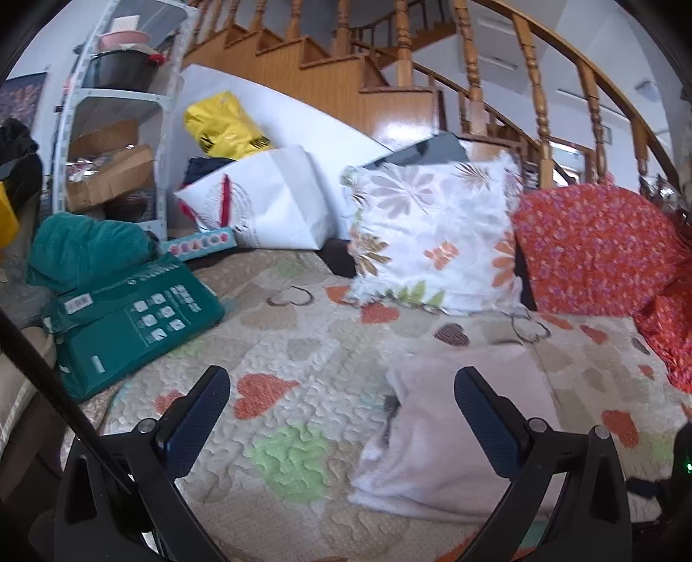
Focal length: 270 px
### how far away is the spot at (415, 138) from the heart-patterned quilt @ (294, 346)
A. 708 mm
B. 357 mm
A. 708 mm

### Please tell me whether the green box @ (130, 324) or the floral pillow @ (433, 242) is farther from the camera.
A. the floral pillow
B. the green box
A. the floral pillow

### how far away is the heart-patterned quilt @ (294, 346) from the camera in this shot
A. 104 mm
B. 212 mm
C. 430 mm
C. 430 mm

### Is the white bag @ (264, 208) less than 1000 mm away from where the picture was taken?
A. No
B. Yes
B. Yes

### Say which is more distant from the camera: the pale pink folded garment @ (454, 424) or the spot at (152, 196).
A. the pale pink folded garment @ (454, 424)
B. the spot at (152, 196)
B. the spot at (152, 196)

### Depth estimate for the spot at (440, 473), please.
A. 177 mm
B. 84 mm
A. 177 mm

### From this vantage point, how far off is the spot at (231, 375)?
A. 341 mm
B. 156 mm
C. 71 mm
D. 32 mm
A. 341 mm

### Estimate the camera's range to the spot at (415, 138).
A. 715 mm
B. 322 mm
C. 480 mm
A. 715 mm

